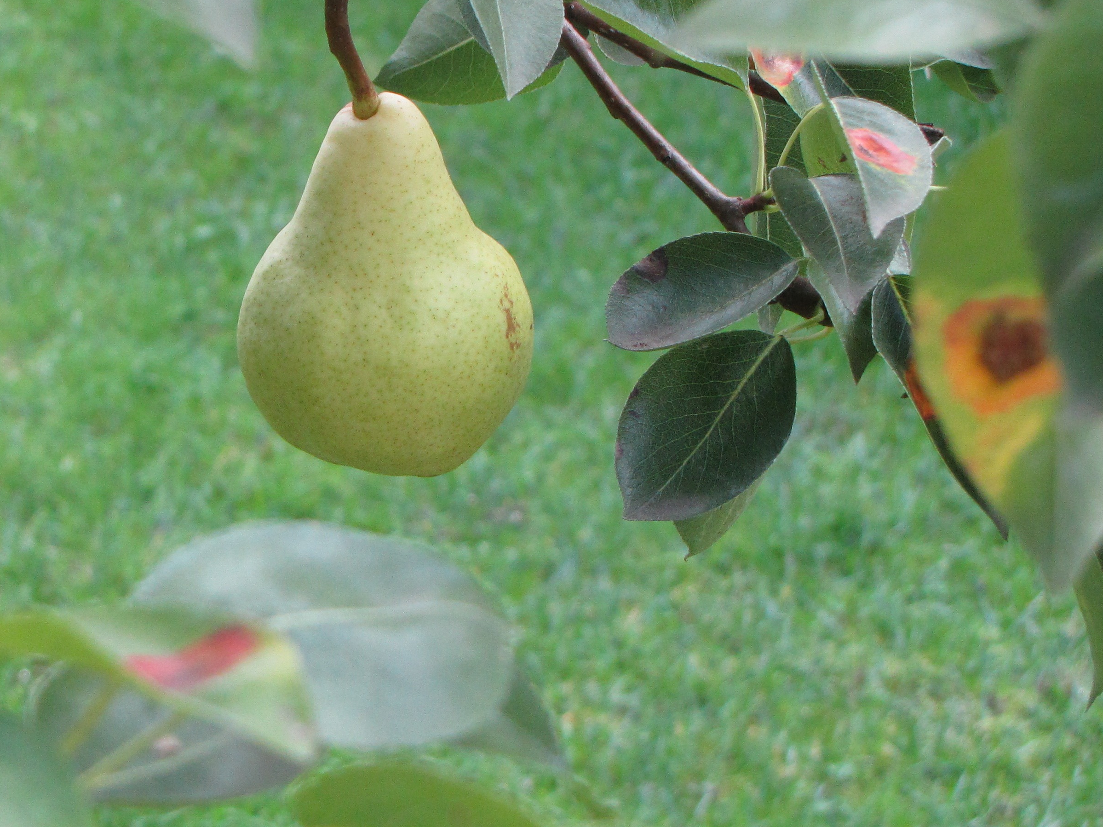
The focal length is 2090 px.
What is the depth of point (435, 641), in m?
0.308
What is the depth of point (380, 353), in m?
0.614
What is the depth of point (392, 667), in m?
0.306
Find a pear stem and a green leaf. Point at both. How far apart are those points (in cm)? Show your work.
Pear stem: at (340, 18), depth ≈ 58.7 cm
Green leaf: at (356, 626), depth ≈ 31.4 cm
Offset across the image ≈ 13.2 cm
Depth offset = 58.7 - 31.4 = 27.3 cm
Straight-line distance = sqrt(offset across the image^2 + depth offset^2) = sqrt(13.2^2 + 27.3^2) = 30.3 cm
